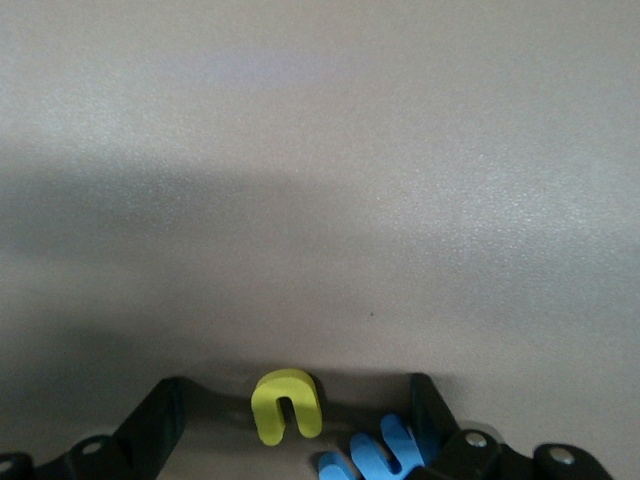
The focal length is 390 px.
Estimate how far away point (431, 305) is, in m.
0.142
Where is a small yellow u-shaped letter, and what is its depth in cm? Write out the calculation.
Position in the image: (292, 384)
Endpoints: (253, 412), (317, 399)
Apparent size = sqrt((317 - 253)**2 + (412 - 399)**2) = 65 px
True size ~ 2.3 cm
Depth = focal length * true size / apparent size = 390 * 2.3 / 65 = 13.8 cm
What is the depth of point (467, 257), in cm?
14.0
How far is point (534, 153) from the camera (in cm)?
13.7
